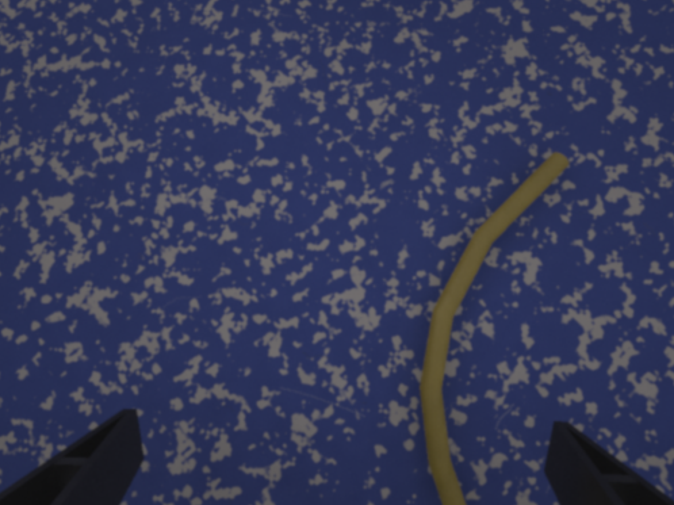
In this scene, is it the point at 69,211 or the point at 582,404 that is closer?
the point at 582,404

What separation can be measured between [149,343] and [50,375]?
31 millimetres

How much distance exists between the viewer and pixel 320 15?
0.488ft

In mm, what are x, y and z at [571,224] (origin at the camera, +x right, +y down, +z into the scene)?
(69, -8, 128)

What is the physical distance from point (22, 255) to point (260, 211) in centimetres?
7.6

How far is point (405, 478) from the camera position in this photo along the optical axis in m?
0.12

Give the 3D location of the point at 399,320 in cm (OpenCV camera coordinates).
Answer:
(1.8, 1.9, 12.6)

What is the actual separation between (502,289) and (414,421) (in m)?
0.04

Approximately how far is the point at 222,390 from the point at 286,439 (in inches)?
0.89

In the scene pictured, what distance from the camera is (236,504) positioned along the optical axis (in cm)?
11.9

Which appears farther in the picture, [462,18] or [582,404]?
[462,18]

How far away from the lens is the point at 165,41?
5.94 inches

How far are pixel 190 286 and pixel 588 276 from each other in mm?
116

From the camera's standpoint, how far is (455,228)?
0.427 feet

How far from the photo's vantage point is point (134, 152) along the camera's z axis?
0.14 m

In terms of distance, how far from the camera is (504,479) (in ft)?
0.38

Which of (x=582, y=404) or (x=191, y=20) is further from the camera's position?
(x=191, y=20)

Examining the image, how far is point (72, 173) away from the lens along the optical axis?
0.14 m

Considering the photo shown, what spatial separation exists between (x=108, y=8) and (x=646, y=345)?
20.3 cm

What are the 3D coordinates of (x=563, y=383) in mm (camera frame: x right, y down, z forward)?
(61, 36, 119)

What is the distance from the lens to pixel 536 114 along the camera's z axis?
136mm
